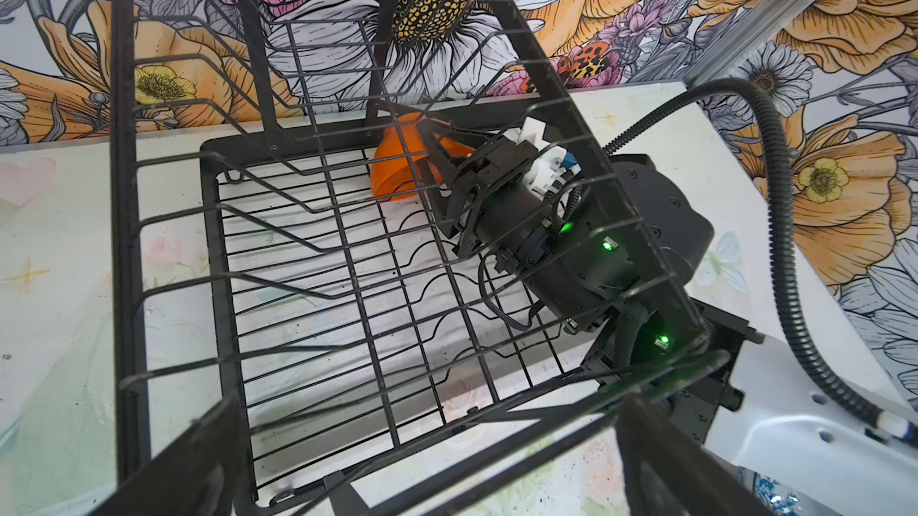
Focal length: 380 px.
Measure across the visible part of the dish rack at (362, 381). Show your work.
Physical size ≈ 21.7 cm
Opposite edges: (114, 323), (554, 70)
Size in pixels = √((554 - 114)² + (323 - 70)²) = 508 px
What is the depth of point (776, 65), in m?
0.613
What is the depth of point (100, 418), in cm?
29.4
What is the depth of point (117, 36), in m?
0.162
